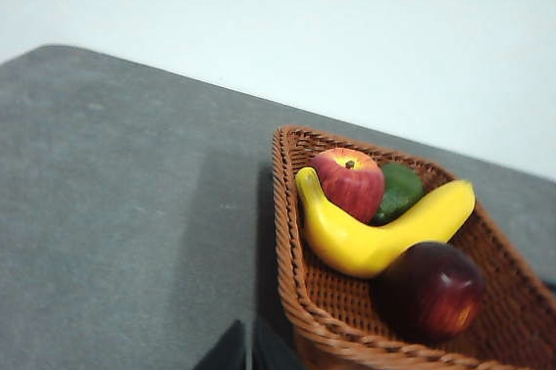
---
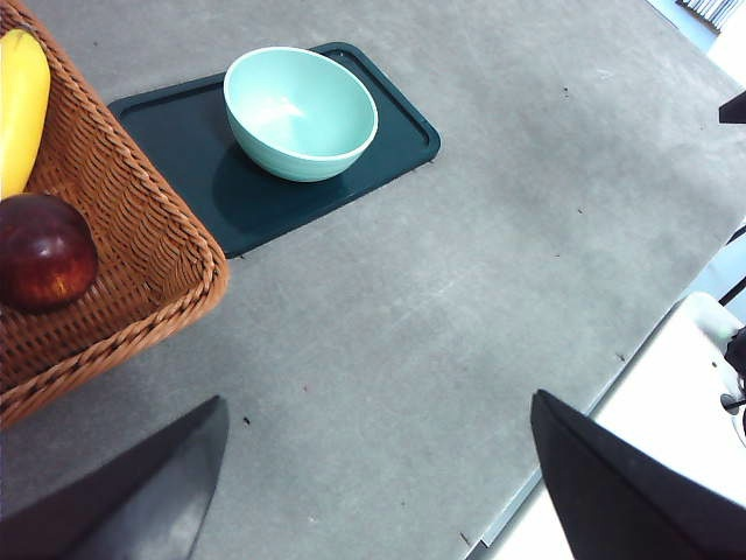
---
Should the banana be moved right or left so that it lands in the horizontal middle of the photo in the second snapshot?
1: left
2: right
2
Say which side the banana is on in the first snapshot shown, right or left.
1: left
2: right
2
